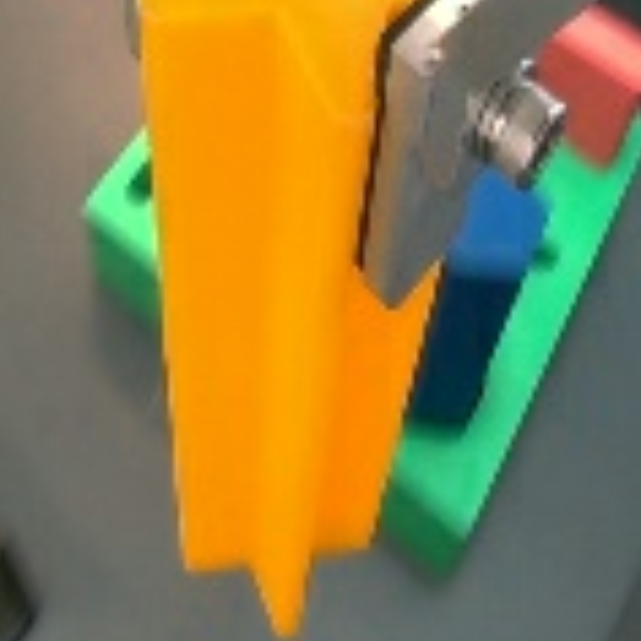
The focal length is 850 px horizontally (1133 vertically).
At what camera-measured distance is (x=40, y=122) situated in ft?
1.706

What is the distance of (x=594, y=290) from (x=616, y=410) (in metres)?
0.059

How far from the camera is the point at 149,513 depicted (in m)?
0.429

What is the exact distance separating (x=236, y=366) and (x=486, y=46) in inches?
3.39

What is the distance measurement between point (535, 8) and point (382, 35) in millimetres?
20

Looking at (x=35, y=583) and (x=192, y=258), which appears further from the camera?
(x=35, y=583)

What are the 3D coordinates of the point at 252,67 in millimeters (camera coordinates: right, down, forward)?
(-10, -29, 127)

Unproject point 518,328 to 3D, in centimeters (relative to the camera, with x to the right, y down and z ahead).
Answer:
(9.8, 0.3, 43.6)

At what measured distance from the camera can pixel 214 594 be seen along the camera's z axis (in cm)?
41.6

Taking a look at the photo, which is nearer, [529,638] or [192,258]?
[192,258]

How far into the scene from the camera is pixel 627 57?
44.5cm

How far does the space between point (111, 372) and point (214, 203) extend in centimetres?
32.9

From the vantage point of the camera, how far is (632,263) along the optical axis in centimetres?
52.2

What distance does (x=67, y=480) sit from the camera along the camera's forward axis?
0.431 meters

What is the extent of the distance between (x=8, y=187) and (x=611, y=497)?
0.367m

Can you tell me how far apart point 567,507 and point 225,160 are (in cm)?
35.9

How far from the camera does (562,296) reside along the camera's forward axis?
44.6cm

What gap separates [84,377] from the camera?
17.90 inches

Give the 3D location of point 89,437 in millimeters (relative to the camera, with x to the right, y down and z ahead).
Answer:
(-122, 46, 441)

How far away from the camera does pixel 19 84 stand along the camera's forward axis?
0.530 m
